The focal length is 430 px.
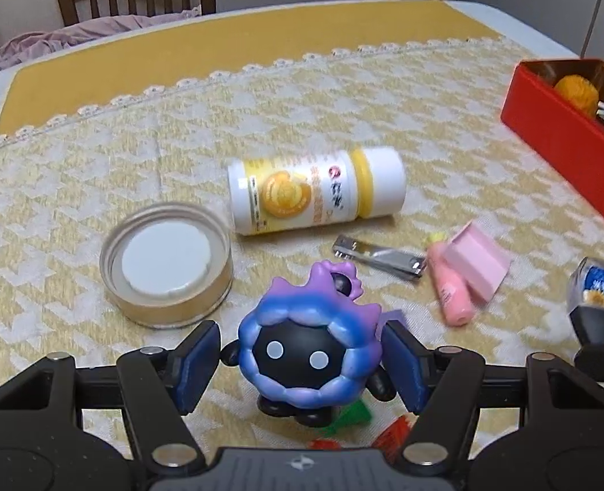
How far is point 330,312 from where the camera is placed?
138 mm

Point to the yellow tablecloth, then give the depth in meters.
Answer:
(77, 166), 0.317 meters

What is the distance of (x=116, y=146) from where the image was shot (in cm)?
33.4

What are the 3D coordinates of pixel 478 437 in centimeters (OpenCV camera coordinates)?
(8.9, 9.9, 19.0)

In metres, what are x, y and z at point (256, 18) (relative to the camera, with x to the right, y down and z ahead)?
(-0.061, -0.307, 0.521)

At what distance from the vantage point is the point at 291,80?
40.9cm

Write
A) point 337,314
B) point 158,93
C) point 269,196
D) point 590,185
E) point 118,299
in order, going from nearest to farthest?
point 337,314
point 118,299
point 269,196
point 590,185
point 158,93

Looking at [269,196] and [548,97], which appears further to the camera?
[548,97]

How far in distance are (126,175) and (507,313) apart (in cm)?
28.8

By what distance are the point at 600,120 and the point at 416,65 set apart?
0.736 feet

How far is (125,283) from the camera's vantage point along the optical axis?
0.222 m

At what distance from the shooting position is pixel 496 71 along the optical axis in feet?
1.502

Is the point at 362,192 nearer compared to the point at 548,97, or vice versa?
the point at 362,192

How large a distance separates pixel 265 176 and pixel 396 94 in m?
0.222

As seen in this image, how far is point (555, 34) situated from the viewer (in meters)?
1.831

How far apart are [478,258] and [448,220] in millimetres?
46

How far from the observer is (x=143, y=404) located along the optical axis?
77 millimetres

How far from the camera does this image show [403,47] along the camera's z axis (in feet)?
1.559
